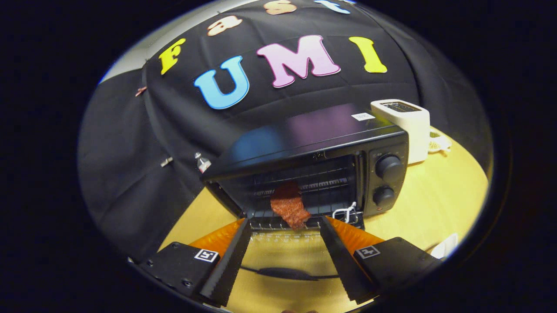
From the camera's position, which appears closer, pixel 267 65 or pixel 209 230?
pixel 209 230

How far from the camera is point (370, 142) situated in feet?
0.418

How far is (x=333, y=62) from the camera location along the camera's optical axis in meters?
0.487

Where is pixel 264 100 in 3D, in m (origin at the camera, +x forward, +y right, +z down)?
(0.637, -0.089, -0.349)

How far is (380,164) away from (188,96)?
0.960m

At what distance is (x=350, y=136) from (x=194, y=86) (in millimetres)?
883

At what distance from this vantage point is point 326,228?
0.394 feet

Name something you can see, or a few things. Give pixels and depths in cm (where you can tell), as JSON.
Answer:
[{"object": "white plastic slot toaster", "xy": [407, 126]}, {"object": "black metal toaster oven", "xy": [313, 161], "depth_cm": 15.2}, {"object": "pale yellow wooden tabletop", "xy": [439, 204]}]

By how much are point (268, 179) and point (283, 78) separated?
1.823 feet

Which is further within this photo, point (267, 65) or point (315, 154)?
point (267, 65)

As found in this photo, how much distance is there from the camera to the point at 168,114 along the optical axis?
66.9cm

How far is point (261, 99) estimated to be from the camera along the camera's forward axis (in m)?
0.634

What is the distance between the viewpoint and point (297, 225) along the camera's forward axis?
0.657 ft

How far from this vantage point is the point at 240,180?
1.021 ft

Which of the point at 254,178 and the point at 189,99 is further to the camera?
the point at 189,99

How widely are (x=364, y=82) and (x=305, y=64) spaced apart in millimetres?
312

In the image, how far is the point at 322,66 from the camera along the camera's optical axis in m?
0.509

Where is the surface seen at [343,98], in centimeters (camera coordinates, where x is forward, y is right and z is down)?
(58.1, 29.7, -35.7)
